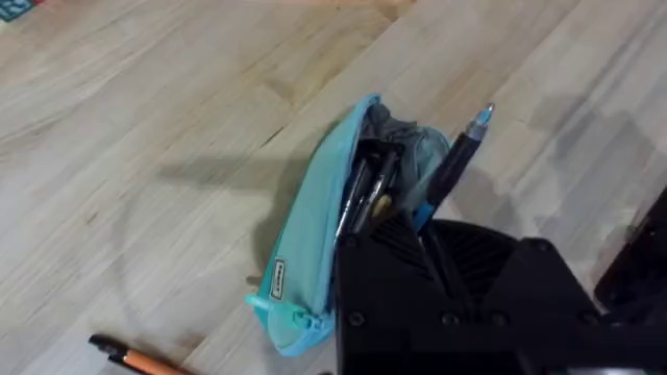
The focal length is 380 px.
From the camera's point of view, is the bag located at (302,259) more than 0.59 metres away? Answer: no
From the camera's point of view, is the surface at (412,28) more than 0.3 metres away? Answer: yes
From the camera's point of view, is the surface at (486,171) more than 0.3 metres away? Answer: yes
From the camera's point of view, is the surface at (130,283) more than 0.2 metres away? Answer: yes
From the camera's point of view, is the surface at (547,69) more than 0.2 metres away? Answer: yes
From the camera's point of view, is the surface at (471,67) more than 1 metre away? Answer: no
